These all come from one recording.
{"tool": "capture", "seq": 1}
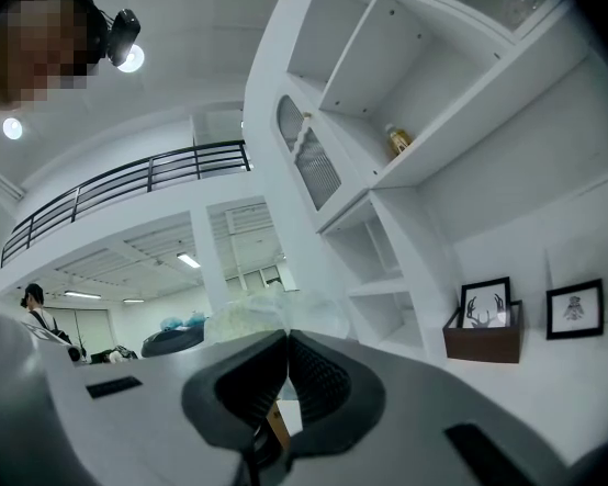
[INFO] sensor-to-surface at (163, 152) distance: 7 ft
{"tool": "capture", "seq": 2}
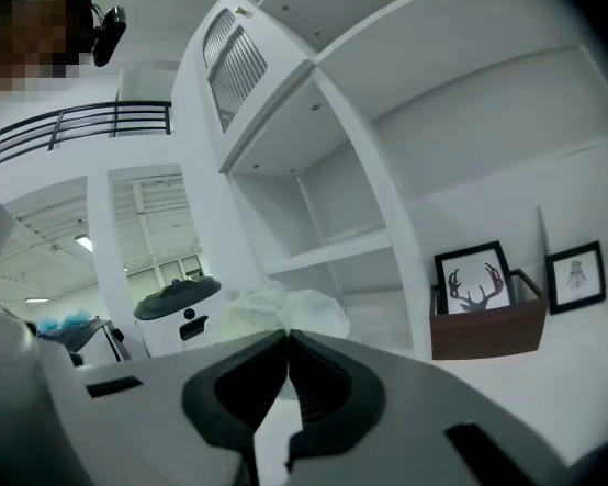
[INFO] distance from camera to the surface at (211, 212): 4 ft
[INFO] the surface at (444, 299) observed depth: 1 ft
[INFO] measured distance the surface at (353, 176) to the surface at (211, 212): 3 ft
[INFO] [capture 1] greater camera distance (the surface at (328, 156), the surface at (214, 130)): the surface at (214, 130)
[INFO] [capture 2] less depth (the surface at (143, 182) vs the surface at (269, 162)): the surface at (269, 162)
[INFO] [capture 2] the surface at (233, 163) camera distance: 1 ft
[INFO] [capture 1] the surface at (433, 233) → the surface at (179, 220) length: 8 ft
